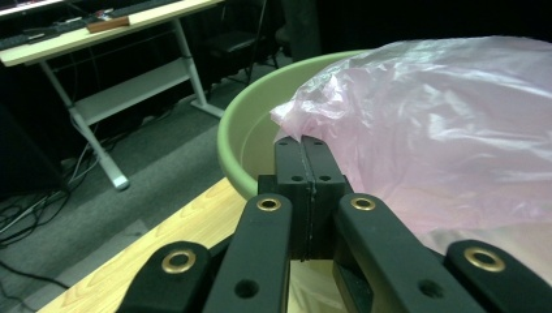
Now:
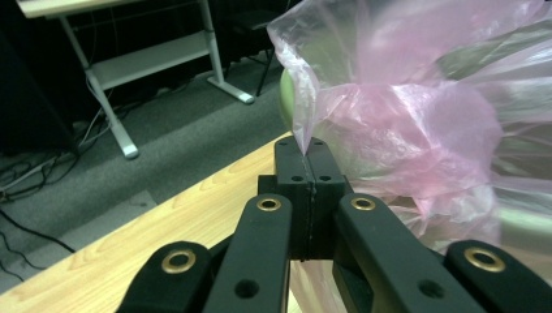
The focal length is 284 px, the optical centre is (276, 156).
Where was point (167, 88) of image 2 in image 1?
[151, 116]
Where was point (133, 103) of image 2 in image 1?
[119, 135]
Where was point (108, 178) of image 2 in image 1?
[101, 211]
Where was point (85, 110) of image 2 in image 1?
[72, 146]
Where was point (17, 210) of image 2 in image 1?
[11, 255]
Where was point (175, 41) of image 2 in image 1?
[154, 70]
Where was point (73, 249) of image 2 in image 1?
[68, 287]
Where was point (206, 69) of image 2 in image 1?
[188, 94]
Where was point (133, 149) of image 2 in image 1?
[123, 180]
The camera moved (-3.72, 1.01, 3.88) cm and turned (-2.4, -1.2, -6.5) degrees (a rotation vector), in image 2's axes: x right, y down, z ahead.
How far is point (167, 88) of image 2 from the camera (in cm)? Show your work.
Match in image 1: (151, 116)
Lens distortion: small
Corrected for the turn = (151, 116) rotated by (2.4, 1.2, 6.5) degrees = (163, 91)
Disparity in x = 163 − 167 = -4 px, too small to triangulate
Depth ≈ 203.8 cm
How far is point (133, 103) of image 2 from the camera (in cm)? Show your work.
Match in image 1: (119, 135)
Lens distortion: small
Corrected for the turn = (119, 135) rotated by (2.4, 1.2, 6.5) degrees = (130, 106)
Disparity in x = 130 − 133 = -3 px, too small to triangulate
Depth ≈ 190.1 cm
